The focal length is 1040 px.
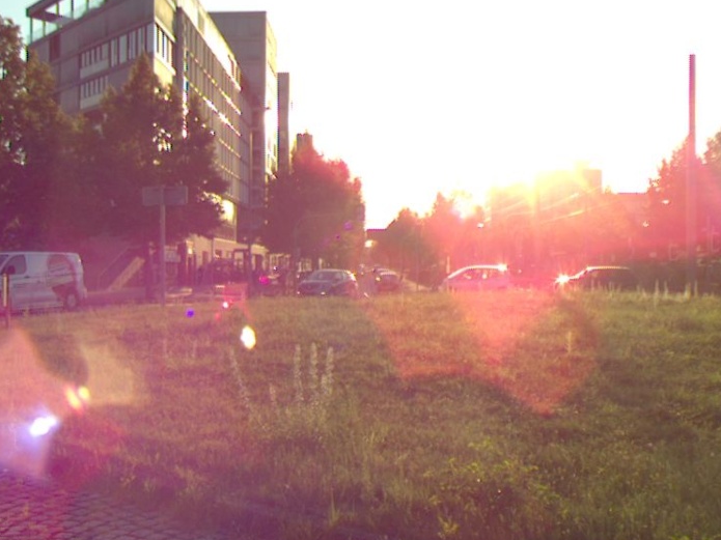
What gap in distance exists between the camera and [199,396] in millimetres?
9180

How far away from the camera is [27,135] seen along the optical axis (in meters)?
48.3

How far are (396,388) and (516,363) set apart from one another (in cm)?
201

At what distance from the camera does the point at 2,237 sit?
4853 centimetres

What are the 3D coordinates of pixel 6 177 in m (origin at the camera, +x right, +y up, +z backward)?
(-16.05, 4.07, -45.88)

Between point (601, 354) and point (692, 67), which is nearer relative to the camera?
point (601, 354)

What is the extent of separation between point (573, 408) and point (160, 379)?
4245 millimetres

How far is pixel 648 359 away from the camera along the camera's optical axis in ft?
38.1

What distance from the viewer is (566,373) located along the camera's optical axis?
1075 centimetres

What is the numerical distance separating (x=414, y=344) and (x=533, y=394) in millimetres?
4211

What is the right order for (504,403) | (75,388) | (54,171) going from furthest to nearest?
(54,171) → (75,388) → (504,403)

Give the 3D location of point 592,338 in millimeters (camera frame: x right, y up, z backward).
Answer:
(3128, -898, -14335)

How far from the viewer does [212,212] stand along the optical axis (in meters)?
55.7

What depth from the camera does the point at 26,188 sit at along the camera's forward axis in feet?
150

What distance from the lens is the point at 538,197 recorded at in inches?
2271

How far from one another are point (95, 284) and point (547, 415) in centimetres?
2862

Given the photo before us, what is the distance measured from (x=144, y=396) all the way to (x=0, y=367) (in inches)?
116

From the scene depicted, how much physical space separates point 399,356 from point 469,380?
2.41m

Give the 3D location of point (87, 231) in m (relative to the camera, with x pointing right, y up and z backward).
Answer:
(-12.95, 1.79, -48.13)

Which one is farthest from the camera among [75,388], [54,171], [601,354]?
[54,171]

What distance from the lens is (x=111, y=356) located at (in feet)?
44.2

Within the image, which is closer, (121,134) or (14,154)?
(14,154)

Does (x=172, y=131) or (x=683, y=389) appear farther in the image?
(x=172, y=131)
